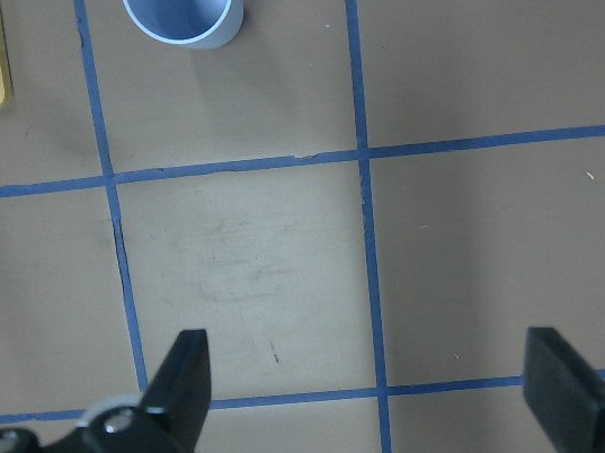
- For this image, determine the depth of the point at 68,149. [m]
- about 0.500 m
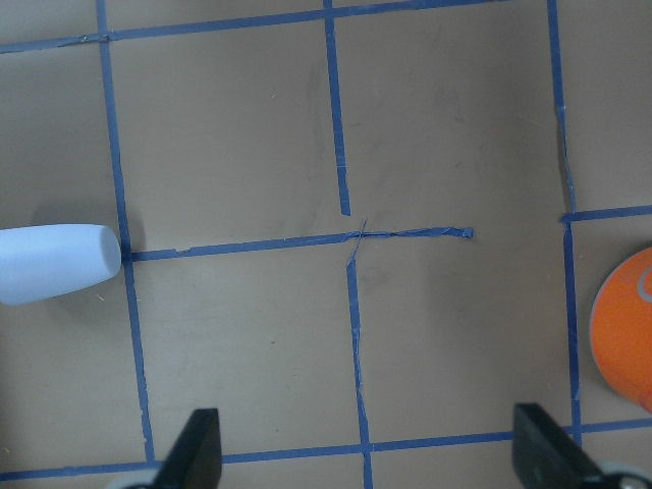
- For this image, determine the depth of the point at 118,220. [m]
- about 0.521 m
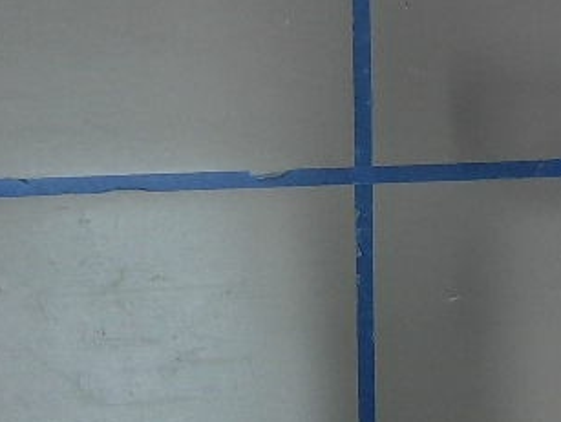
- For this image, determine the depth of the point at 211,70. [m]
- about 0.469 m
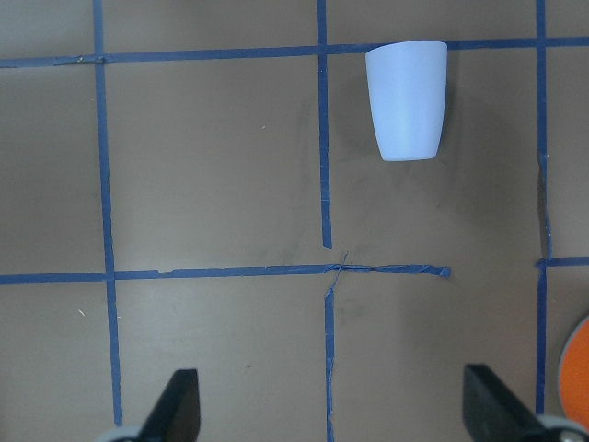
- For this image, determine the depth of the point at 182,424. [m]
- about 0.126 m
